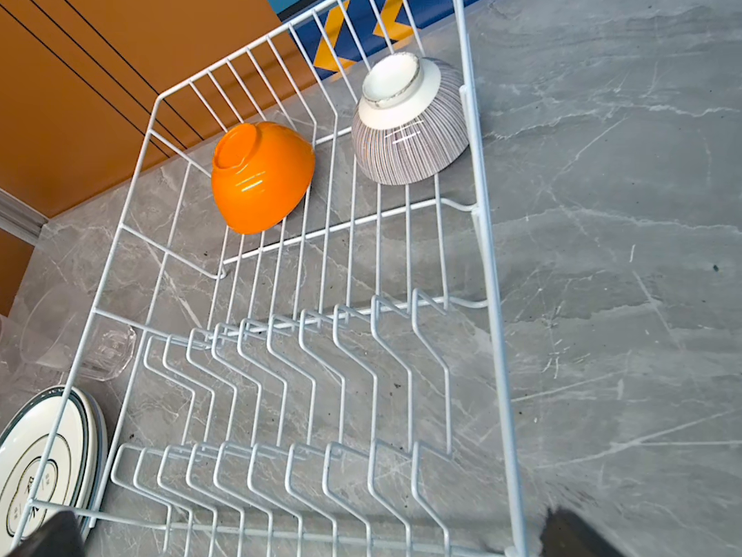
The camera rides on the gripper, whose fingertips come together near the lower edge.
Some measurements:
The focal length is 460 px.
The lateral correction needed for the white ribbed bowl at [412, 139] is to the right.
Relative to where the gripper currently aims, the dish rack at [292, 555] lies 1.1 centimetres to the left and 23.1 centimetres down.
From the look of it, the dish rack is 32.9 centimetres from the camera.
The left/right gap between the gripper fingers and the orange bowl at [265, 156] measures 3.8 centimetres to the left.
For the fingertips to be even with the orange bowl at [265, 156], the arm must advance 37.1 centimetres.
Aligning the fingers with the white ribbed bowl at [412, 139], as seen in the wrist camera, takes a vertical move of 0.9 centimetres up.
